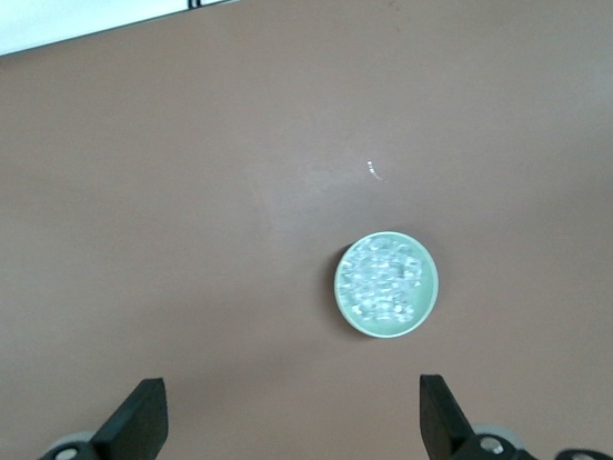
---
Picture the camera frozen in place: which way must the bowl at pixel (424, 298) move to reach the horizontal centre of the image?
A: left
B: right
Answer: A: left
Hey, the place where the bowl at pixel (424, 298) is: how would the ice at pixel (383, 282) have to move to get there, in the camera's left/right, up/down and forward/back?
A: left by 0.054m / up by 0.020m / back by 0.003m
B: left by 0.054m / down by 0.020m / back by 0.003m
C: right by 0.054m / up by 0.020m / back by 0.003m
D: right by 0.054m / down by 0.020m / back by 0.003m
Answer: D: right by 0.054m / down by 0.020m / back by 0.003m
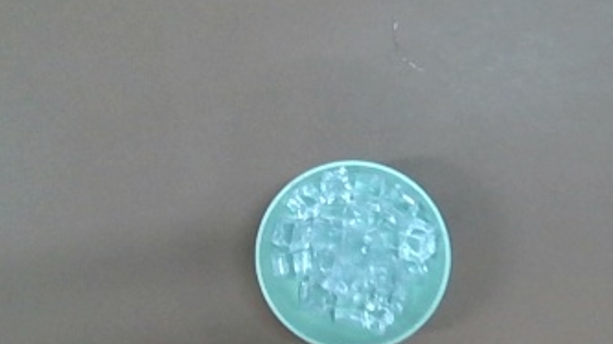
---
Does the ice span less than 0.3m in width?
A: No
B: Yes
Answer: B: Yes
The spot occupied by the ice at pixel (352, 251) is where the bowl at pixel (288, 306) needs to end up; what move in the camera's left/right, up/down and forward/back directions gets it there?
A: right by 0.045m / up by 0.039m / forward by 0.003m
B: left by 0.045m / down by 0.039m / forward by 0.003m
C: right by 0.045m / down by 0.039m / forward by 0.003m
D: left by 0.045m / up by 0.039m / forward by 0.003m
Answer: A: right by 0.045m / up by 0.039m / forward by 0.003m
